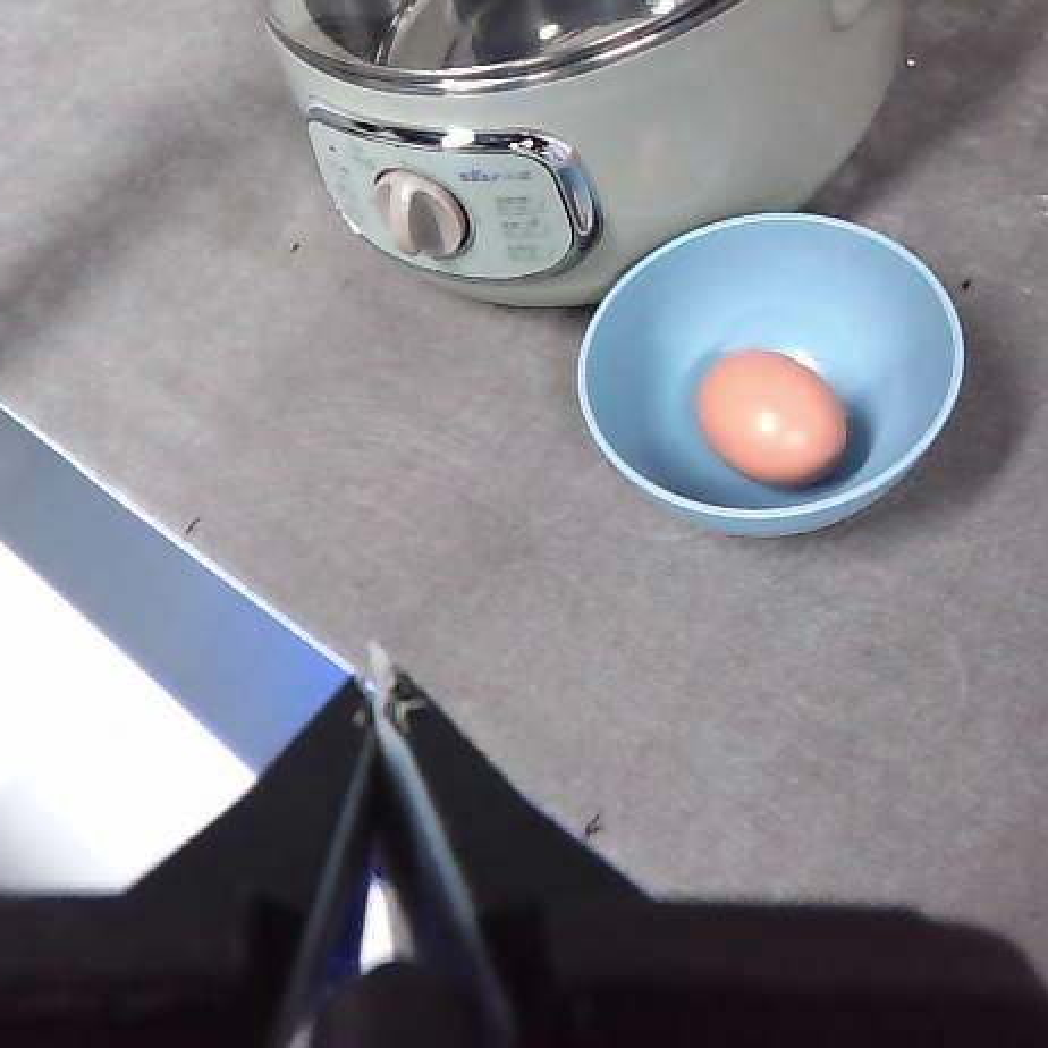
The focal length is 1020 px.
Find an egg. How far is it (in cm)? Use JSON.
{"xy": [774, 413], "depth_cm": 35.3}
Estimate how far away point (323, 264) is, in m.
0.506
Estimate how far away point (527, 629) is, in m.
0.385
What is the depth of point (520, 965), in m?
0.065
